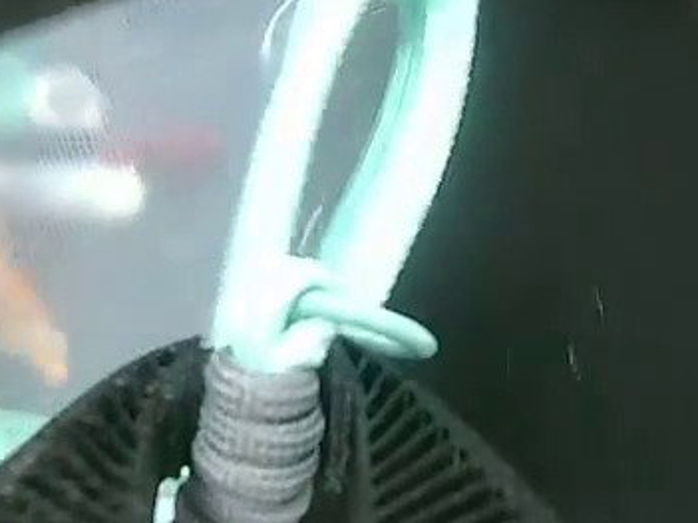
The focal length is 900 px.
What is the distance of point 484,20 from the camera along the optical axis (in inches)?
16.50

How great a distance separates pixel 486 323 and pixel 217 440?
268 millimetres

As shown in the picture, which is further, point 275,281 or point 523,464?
point 523,464

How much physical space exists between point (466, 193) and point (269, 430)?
28.4cm

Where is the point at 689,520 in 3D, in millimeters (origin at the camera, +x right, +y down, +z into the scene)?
(139, 105, 382)

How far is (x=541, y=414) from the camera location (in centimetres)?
37.1

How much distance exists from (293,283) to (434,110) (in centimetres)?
5.1

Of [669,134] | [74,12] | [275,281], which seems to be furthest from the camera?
[669,134]

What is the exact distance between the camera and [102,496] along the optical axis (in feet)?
0.308

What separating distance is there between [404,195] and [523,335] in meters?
0.239

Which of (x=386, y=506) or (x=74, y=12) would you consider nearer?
(x=386, y=506)

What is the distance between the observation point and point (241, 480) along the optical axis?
115 millimetres

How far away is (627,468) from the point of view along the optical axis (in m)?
0.378

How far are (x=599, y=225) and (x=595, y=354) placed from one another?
0.195 ft

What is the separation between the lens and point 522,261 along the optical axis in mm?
388

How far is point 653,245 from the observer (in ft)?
1.365

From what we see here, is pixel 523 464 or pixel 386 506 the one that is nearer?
pixel 386 506

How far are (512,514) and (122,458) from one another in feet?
0.139

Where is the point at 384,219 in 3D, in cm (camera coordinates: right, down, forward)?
(0.6, -0.7, 15.0)

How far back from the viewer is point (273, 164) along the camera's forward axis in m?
0.129

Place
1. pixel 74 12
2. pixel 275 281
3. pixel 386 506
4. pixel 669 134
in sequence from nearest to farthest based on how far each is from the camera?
1. pixel 386 506
2. pixel 275 281
3. pixel 74 12
4. pixel 669 134

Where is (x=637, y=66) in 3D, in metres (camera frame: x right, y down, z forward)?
(0.141, -0.095, 0.445)

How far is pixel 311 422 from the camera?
0.119 metres
